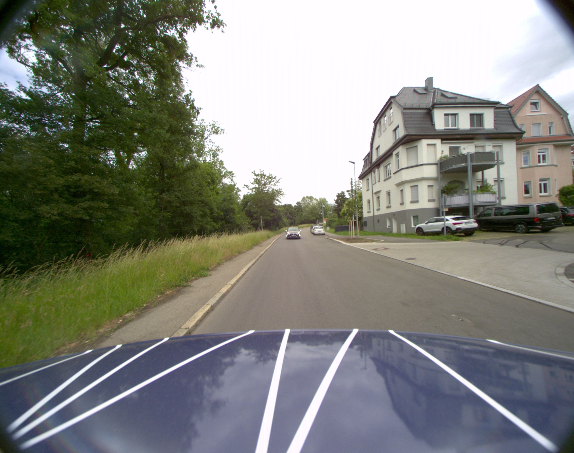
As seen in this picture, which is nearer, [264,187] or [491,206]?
[491,206]

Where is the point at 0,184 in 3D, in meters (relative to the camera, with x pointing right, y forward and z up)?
(-9.81, 6.87, 1.52)

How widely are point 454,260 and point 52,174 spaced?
15651 mm

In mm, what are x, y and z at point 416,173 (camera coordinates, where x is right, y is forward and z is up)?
(11956, 18742, 5179)

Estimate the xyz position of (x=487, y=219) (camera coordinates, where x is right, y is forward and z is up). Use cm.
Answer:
(1524, 1542, 73)

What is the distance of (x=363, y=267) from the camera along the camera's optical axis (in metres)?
7.79

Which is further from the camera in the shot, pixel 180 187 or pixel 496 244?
pixel 180 187

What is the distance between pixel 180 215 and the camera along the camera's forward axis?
830 inches

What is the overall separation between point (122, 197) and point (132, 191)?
1.77ft

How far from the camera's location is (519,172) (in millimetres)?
22925

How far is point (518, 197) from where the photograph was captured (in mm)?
22951

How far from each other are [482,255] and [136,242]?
2237cm

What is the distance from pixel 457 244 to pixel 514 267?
5.99 meters

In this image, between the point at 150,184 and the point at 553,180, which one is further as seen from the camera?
the point at 553,180

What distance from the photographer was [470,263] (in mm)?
7317

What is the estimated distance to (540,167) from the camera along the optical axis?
22271 millimetres

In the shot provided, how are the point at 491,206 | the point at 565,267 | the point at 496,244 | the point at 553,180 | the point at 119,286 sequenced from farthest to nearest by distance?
the point at 553,180 > the point at 491,206 > the point at 496,244 > the point at 565,267 > the point at 119,286

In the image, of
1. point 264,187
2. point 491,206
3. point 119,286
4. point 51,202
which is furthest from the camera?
point 264,187

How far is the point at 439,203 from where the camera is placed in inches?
737

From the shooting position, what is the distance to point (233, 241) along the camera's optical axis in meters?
11.8

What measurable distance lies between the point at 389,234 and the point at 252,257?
54.7 feet

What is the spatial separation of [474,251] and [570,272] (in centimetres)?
395

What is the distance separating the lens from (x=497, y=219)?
48.6ft
